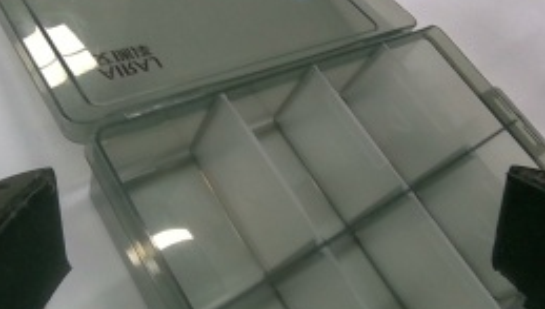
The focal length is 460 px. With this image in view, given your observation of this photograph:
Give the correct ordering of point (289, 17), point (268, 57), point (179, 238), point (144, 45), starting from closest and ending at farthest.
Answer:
point (179, 238)
point (144, 45)
point (268, 57)
point (289, 17)

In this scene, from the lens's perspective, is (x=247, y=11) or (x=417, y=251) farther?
(x=247, y=11)

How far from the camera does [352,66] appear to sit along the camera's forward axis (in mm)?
228

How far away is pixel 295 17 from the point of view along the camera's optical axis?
0.270 metres

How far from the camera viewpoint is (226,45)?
23.4 cm

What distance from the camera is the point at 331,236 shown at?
0.659 feet

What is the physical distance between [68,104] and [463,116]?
19.6 cm

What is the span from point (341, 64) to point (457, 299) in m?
0.109

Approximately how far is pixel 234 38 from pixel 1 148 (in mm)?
127

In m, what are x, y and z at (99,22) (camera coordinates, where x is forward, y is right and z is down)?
(0.208, -0.081, -0.062)

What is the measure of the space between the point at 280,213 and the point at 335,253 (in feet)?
0.168

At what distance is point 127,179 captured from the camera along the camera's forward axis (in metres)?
0.173

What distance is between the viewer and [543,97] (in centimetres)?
34.4

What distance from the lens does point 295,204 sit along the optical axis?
0.497 feet

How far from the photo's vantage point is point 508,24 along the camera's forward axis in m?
0.381

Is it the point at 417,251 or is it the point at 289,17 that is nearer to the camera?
the point at 417,251

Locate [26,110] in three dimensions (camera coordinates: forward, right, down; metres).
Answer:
(0.171, -0.097, -0.017)

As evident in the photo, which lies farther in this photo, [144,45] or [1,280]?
[144,45]

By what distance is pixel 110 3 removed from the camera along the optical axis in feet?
0.711

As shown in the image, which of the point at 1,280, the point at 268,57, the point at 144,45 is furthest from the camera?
the point at 268,57

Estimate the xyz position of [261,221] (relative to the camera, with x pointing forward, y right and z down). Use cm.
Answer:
(16.8, -0.4, 2.5)

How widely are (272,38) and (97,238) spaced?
5.73 inches
